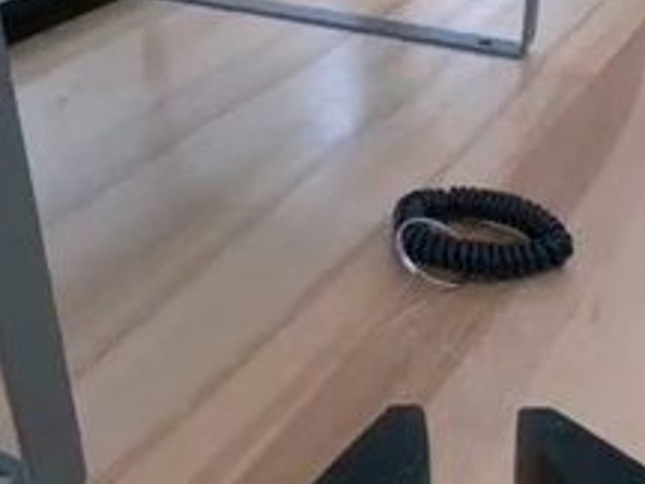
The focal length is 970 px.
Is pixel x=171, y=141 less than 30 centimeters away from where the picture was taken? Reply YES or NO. NO
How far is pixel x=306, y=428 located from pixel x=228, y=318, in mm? About 51 millimeters apart.
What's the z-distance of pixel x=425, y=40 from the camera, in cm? Pixel x=425, y=40 sits about 45.4 centimeters away.
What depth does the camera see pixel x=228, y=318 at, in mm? Roughly 270 millimeters.
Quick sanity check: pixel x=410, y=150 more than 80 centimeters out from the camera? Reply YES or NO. NO
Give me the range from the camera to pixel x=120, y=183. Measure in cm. Estimated at 34.1 centimeters.
